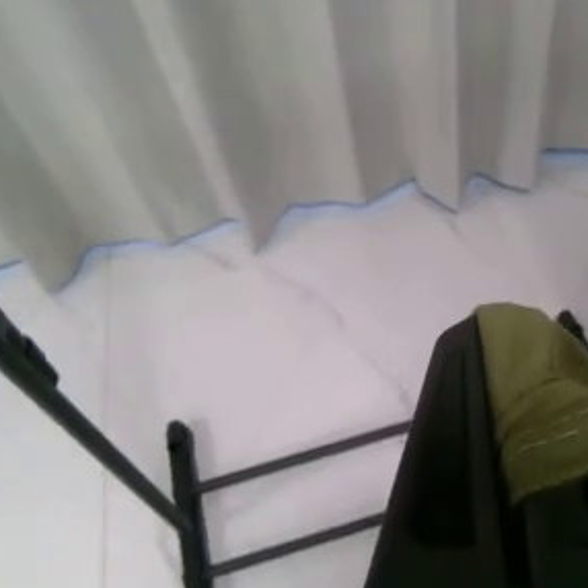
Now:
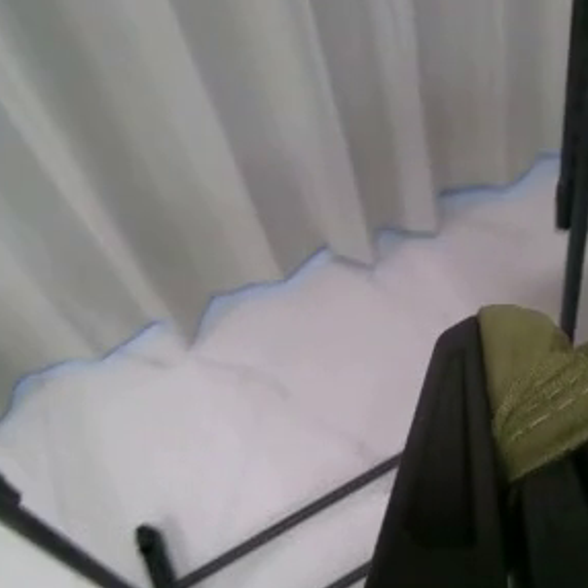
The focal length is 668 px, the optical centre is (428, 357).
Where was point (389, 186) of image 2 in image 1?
[493, 131]
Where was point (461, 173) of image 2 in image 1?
[571, 135]
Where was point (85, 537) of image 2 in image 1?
[121, 418]
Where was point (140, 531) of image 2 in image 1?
[172, 427]
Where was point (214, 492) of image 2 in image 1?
[251, 404]
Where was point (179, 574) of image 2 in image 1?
[201, 477]
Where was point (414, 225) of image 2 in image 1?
[508, 178]
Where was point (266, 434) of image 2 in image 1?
[312, 359]
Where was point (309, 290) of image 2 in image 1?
[387, 222]
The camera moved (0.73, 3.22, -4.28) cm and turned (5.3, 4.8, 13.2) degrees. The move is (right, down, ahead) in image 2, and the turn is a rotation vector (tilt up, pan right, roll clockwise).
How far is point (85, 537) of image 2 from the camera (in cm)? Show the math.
Same point in image 1: (121, 418)
Lens distortion: small
Without the rotation = (121, 418) rotated by (-5.3, -4.8, -13.2) degrees = (76, 564)
Disparity in y = 564 - 537 = 27 px
Pixels from centre = 564 - 357 = 207 px
Depth = (focal length * move down - pixels from centre * move ahead) / disparity = (668 * 3.22 - 207 * (-4.28)) / 27 = (2150.96 - (-885.96)) / 27 = 3036.92 / 27 = 112.5 cm
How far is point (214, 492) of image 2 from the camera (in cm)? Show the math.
Same point in image 1: (251, 404)
Lens distortion: small
Without the rotation = (251, 404) rotated by (-5.3, -4.8, -13.2) degrees = (211, 516)
Disparity in y = 516 - 492 = 24 px
Pixels from centre = 516 - 357 = 159 px
Depth = (focal length * move down - pixels from centre * move ahead) / disparity = (668 * 3.22 - 159 * (-4.28)) / 24 = (2150.96 - (-680.52)) / 24 = 2831.48 / 24 = 118.0 cm
